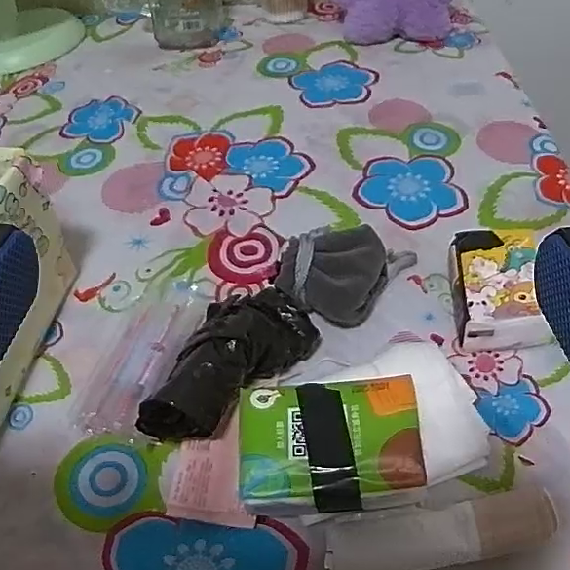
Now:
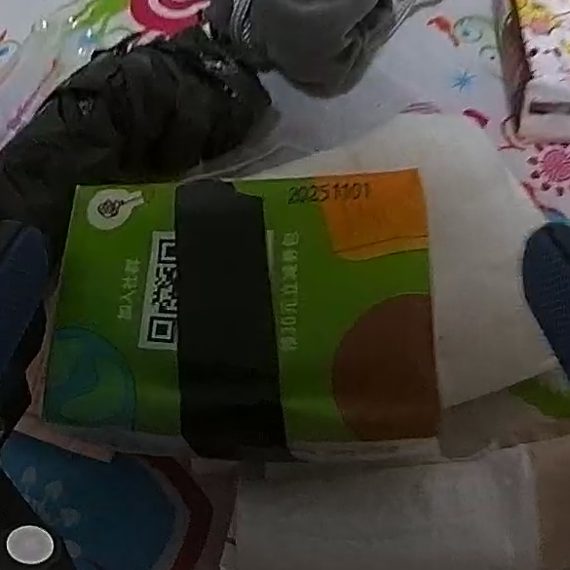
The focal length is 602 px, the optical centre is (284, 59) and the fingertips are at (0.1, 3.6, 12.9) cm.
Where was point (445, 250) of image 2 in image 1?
[425, 410]
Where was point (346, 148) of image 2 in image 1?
[370, 363]
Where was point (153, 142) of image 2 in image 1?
[259, 361]
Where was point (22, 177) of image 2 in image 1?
[204, 385]
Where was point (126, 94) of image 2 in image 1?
[250, 338]
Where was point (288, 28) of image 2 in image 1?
[330, 294]
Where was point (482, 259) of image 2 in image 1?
[442, 414]
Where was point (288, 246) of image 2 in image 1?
[354, 411]
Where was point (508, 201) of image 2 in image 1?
[455, 385]
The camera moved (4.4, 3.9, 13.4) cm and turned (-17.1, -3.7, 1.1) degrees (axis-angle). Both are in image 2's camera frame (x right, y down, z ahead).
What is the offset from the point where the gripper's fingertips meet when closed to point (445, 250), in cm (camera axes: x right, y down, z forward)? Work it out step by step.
In image 1: (425, 410)
Lens distortion: too large to triangulate
Estimated depth ≈ 12.1 cm
Right of the camera ≈ 3.5 cm
Down from the camera ≈ 4.1 cm
Offset = (right, down, depth) - fingertips = (3.5, 4.1, 12.1) - (0.1, 3.6, 12.9) = (3.4, 0.5, -0.8) cm
Would closing now pinch that exact spot? maybe
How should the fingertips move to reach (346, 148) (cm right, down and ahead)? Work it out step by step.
In image 1: (370, 363)
Lens distortion: too large to triangulate
Estimated depth ≈ 14.4 cm
Right of the camera = (x - centre x) · depth / focal length = (346 - 284) · 14.4 / 602 = 1.5 cm
Down from the camera = (y - centre y) · depth / focal length = (148 - 59) · 14.4 / 602 = 2.1 cm
Offset = (right, down, depth) - fingertips = (1.5, 2.1, 14.4) - (0.1, 3.6, 12.9) = (1.4, -1.5, 1.5) cm
Would closing now pinch that exact spot? no
